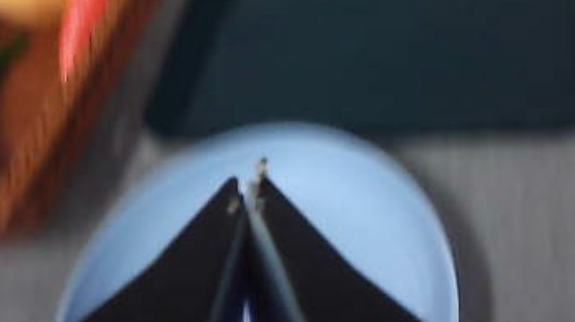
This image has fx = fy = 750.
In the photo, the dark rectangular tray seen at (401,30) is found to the right of the gripper.
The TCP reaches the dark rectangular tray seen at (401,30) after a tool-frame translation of 3.6 inches to the right, 3.0 inches down and 12.3 inches forward.
